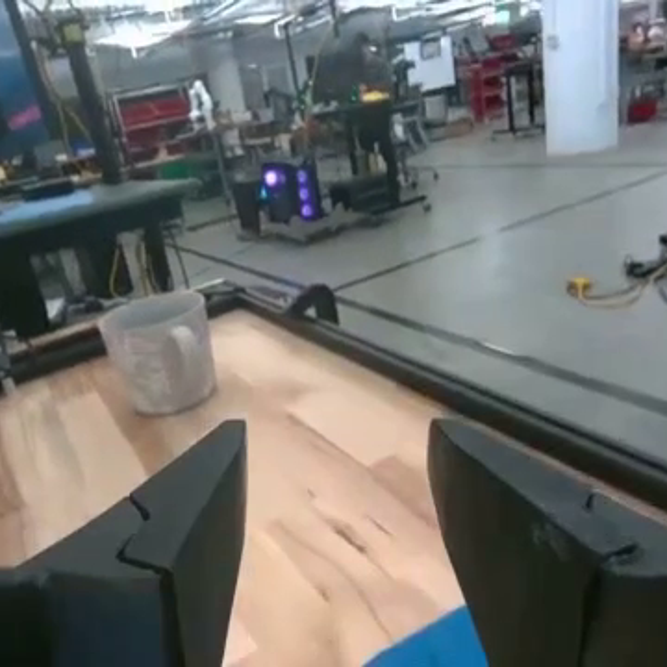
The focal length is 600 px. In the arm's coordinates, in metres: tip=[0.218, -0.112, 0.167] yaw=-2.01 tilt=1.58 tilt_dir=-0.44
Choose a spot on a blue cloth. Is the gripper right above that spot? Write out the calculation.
Blue cloth: pixel (440, 638)
Spot straight below the gripper: below the picture
Gap right in the picture ~ 0.038 m
Gap up in the picture ~ 0.112 m
Picture right, in the arm's axes = (cos(yaw), sin(yaw)) = (cos(-2.01), sin(-2.01)) = (-0.425, -0.905)
Picture up, in the arm's axes = (-sin(yaw), cos(yaw)) = (0.905, -0.425)
Move = gap right * picture right + gap up * picture up = 0.038 * (-0.425, -0.905) + 0.112 * (0.905, -0.425) = (0.085, -0.082) m
New position = tip + move = (0.218, -0.112) + (0.085, -0.082) = (0.303, -0.194) m
Distance to move = sqrt(0.085**2 + (-0.082)**2) = 0.118 m
Lined up (within 0.02 m)? 0.118 >= 0.02, so no
